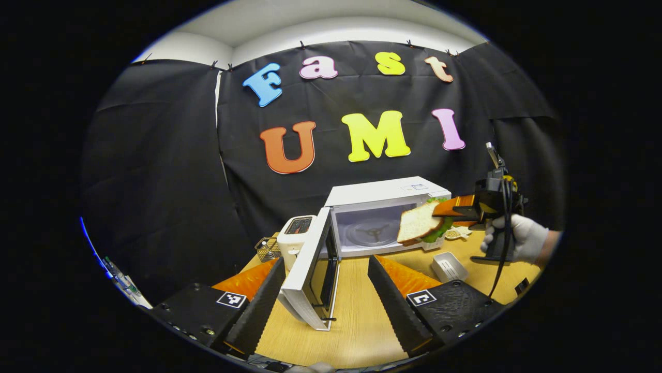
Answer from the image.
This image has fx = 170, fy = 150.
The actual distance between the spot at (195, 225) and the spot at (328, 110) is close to 96 centimeters.
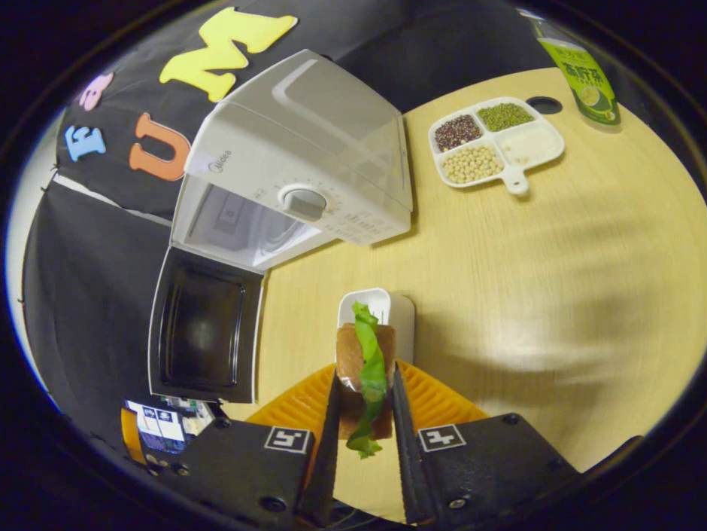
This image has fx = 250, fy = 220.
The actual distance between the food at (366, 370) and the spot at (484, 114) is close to 36 centimeters.
